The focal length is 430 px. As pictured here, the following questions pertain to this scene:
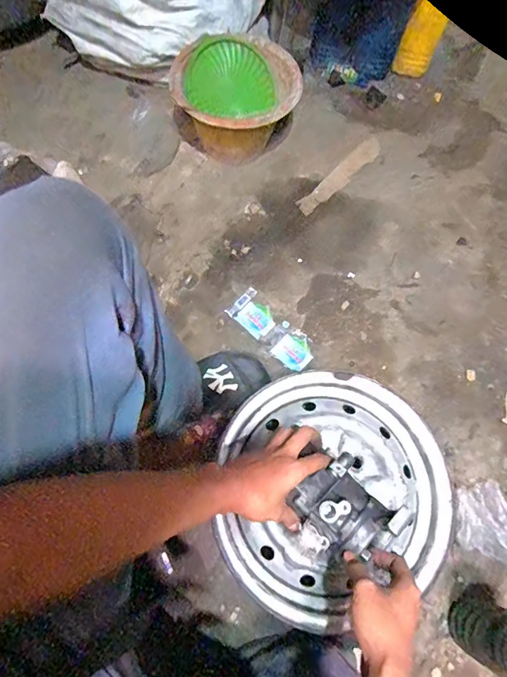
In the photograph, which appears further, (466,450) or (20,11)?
(20,11)

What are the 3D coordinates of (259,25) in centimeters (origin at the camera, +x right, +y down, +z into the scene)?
(1.3, -72.6, 100.2)

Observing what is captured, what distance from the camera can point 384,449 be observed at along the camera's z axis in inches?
25.42

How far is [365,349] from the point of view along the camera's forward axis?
848 millimetres

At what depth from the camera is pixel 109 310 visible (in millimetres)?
346

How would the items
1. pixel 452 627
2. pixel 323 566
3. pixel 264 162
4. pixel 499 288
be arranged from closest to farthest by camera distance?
pixel 323 566 < pixel 452 627 < pixel 499 288 < pixel 264 162

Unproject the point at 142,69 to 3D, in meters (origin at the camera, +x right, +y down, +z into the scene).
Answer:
(-0.239, -0.576, 0.926)

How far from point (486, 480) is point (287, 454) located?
1.537 ft

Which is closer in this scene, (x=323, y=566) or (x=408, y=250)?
(x=323, y=566)

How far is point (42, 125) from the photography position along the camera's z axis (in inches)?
39.86

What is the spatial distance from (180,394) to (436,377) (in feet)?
1.622

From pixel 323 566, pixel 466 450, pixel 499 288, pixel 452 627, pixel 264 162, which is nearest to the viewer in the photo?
pixel 323 566

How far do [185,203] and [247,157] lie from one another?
16.7 centimetres

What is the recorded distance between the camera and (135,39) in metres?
0.886

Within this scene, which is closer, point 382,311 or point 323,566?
point 323,566

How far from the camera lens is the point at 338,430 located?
2.165ft

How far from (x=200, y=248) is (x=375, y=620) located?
0.705 meters

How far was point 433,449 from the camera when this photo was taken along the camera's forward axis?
2.145ft

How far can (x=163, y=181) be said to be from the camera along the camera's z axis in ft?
3.070

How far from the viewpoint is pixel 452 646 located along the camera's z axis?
699 millimetres

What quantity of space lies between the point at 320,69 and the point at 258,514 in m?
1.065

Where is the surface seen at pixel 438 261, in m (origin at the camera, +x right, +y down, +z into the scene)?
(0.388, -0.162, 0.904)

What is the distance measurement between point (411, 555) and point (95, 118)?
43.46 inches
